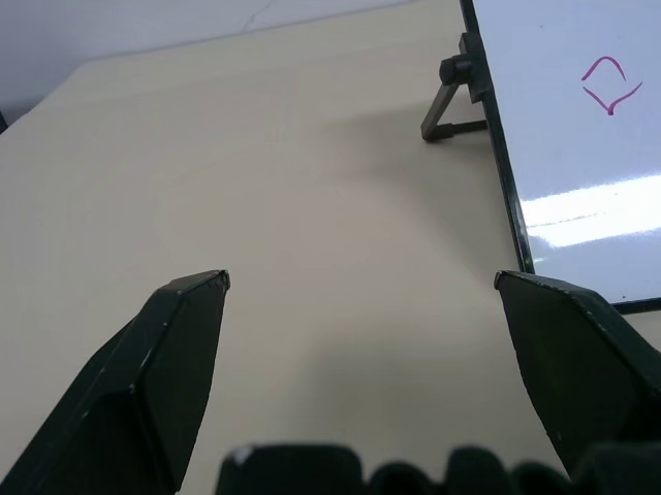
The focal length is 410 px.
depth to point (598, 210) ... 17.3 centimeters
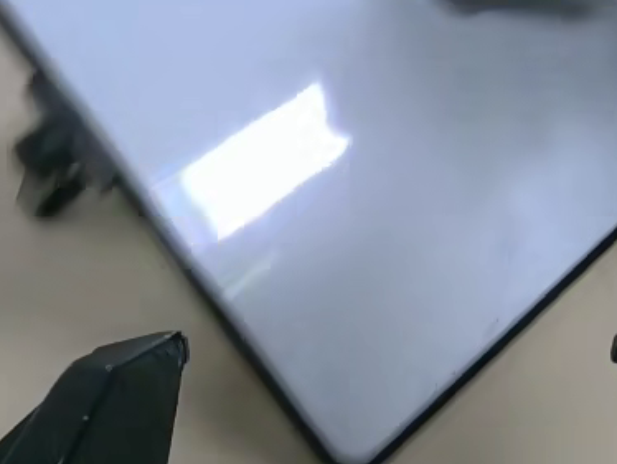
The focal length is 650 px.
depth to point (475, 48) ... 23.8 centimeters
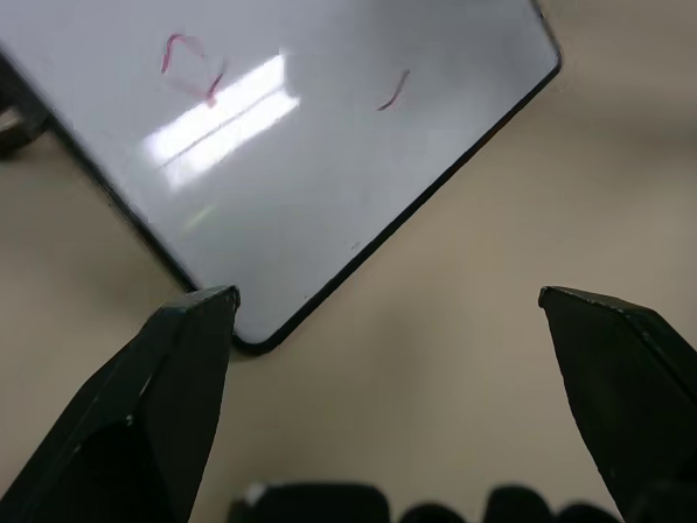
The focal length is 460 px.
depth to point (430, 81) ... 23.6 centimeters
